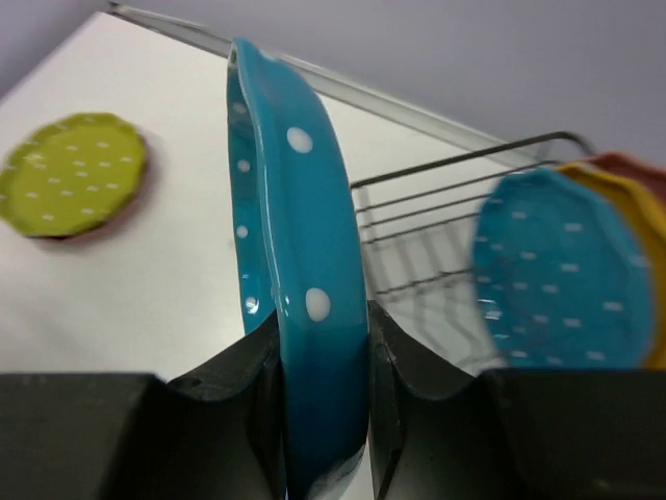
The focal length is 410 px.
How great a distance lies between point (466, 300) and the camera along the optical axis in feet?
1.470

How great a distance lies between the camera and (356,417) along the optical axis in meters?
0.103

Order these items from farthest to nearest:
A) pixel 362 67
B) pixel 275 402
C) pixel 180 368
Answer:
pixel 362 67 → pixel 180 368 → pixel 275 402

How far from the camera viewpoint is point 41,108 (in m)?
0.622

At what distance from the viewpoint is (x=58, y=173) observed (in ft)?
1.741

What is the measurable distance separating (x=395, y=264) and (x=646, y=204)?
0.246 meters

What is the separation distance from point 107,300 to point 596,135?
1.967ft

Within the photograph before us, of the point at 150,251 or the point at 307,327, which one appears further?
the point at 150,251

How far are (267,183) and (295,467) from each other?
0.072 meters

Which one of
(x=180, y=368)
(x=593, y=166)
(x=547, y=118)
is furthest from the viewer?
(x=547, y=118)

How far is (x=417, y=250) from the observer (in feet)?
1.567

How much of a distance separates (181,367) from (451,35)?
0.470 m

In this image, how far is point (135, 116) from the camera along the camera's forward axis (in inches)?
23.62

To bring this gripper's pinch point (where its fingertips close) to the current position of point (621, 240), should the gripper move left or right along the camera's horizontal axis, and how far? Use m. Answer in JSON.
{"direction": "right", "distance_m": 0.190}

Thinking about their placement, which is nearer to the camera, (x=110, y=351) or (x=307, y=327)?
(x=307, y=327)

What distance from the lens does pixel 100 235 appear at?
517 mm

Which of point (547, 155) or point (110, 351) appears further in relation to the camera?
point (547, 155)

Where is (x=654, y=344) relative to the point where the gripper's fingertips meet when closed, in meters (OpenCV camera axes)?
(0.213, 0.042, 0.116)

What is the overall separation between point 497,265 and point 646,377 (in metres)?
0.394

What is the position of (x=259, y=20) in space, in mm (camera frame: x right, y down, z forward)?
(-103, -336, 600)

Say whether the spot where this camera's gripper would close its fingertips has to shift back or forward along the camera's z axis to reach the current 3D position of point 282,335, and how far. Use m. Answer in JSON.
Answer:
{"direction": "back", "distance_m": 0.051}

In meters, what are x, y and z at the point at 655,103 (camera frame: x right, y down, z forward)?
(0.322, -0.143, 0.400)

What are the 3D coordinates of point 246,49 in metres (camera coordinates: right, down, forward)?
(-0.028, -0.067, 0.138)

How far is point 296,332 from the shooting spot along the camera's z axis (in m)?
0.096

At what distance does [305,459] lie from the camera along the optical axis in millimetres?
101

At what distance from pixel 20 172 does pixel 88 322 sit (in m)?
0.235

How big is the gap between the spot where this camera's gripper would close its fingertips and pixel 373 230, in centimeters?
35.0
